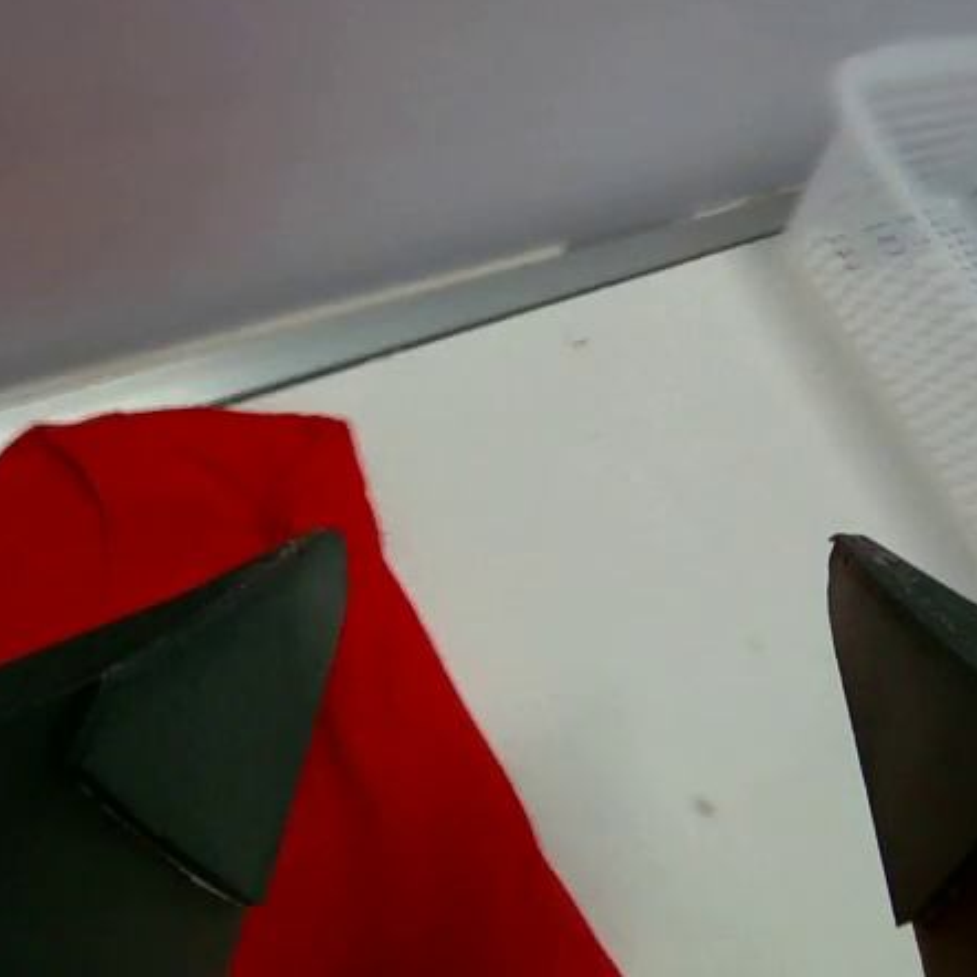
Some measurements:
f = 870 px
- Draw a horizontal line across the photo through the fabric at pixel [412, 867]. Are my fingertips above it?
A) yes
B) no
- A)
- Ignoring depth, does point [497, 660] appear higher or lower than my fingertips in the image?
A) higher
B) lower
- B)
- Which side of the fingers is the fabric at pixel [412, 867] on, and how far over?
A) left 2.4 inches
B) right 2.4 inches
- A)
